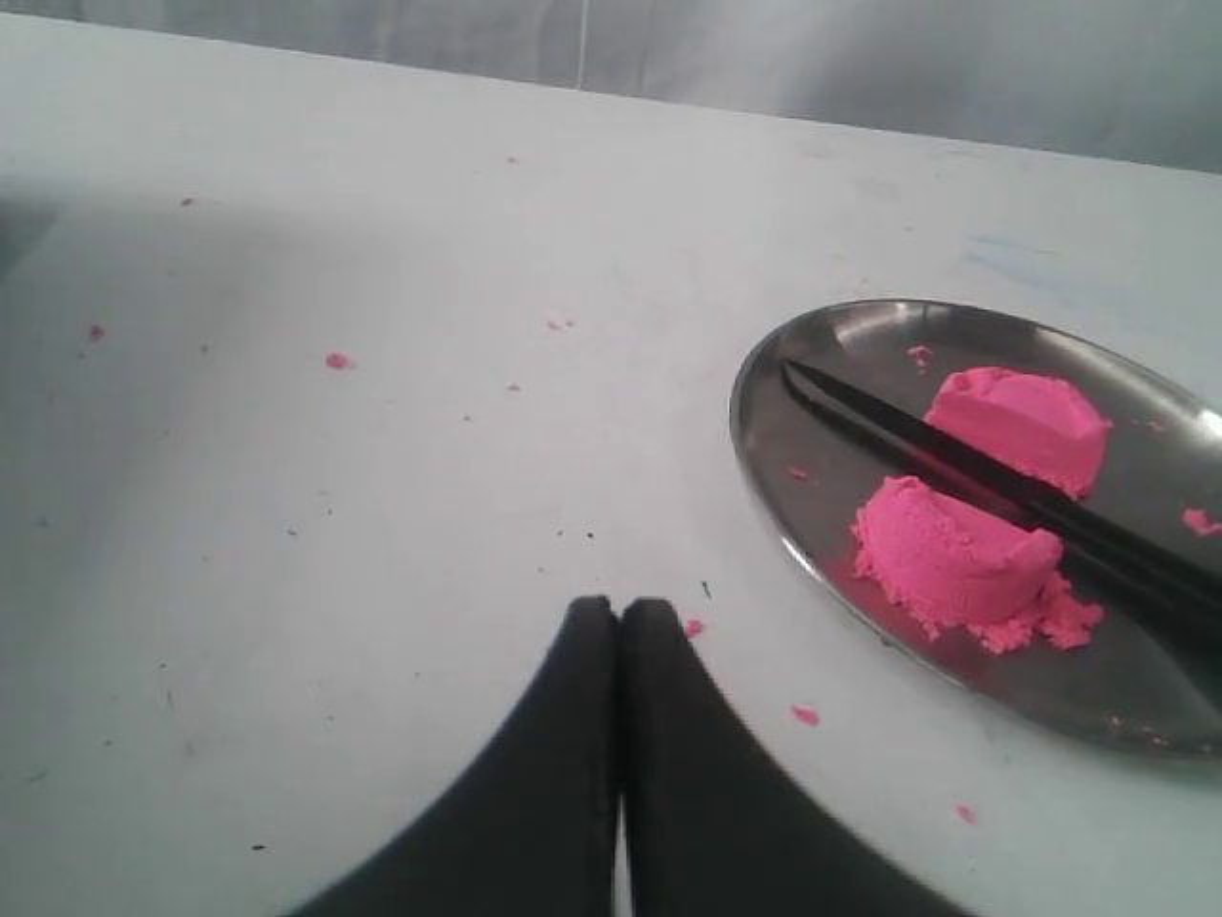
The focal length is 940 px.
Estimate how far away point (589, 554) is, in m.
0.35
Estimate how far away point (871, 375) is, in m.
0.46
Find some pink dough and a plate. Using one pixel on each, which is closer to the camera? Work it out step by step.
Pink dough: pixel (1037, 425), depth ≈ 39.9 cm
Plate: pixel (1135, 692), depth ≈ 33.6 cm
Comparison: 33.6 < 39.9
Closer: plate
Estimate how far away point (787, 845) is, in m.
0.07
